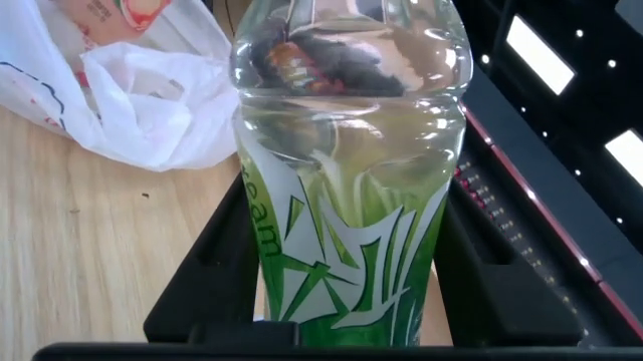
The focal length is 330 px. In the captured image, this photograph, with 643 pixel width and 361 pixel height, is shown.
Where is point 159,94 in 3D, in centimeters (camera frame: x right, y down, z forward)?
(-13.9, -7.6, 28.5)

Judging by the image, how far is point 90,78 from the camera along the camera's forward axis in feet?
0.83

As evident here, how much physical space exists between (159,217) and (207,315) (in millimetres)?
220

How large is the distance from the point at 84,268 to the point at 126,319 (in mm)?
38

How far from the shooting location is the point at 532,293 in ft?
0.24

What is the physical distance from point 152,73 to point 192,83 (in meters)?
0.04

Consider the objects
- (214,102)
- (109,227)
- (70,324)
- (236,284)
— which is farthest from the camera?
(214,102)

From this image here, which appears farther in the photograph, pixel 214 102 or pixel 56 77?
pixel 214 102

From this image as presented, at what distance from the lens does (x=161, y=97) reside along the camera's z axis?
0.932 ft

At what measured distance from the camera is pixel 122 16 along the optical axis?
0.30 meters

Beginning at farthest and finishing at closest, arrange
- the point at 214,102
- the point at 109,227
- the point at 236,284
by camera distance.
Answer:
the point at 214,102 > the point at 109,227 > the point at 236,284

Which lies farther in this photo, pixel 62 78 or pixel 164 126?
pixel 164 126

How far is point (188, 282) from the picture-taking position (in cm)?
7.6

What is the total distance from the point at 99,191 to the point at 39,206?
41 millimetres

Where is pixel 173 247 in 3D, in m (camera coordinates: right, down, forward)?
(-0.114, 0.052, 0.257)

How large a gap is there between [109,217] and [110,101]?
9.3cm

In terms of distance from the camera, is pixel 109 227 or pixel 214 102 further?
pixel 214 102

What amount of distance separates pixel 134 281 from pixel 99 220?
0.05 m

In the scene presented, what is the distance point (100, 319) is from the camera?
180mm

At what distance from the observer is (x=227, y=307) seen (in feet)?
0.23

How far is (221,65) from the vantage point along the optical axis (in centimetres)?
36.9

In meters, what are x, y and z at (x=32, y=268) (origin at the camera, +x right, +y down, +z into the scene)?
(-0.146, 0.044, 0.167)

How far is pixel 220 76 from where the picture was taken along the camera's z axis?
358 mm
